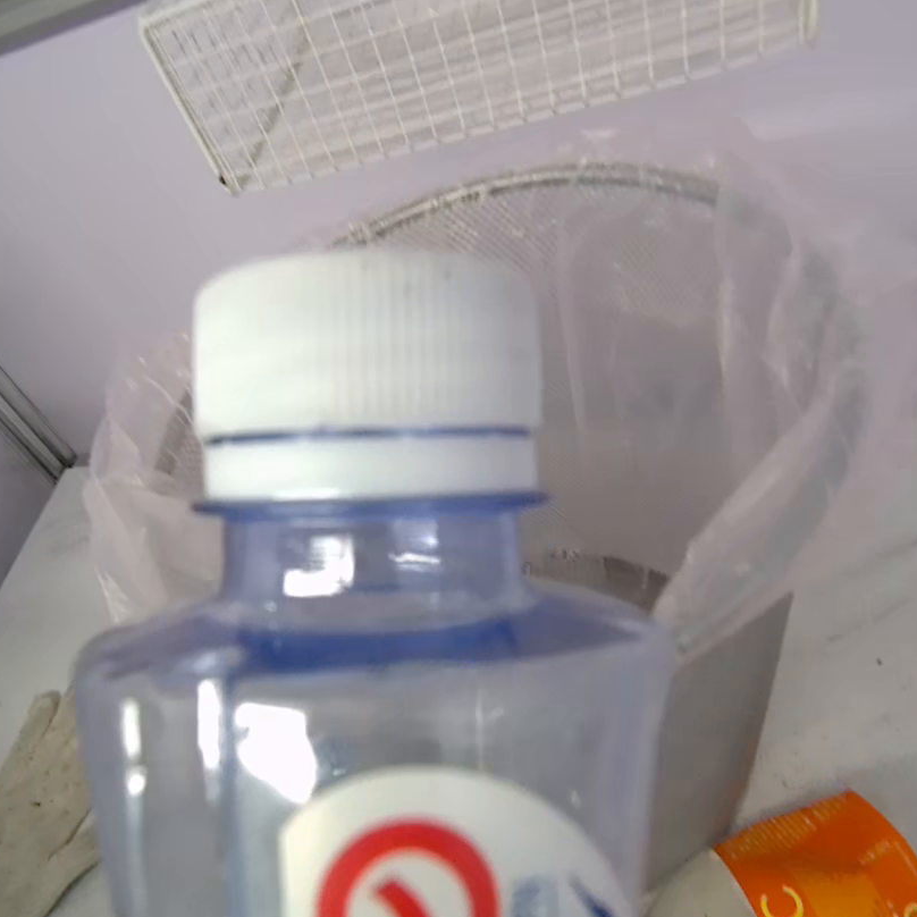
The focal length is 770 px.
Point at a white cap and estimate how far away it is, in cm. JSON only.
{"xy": [361, 356], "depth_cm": 6.3}
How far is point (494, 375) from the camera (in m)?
0.066
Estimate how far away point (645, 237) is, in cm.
33.8
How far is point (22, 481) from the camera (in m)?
0.864
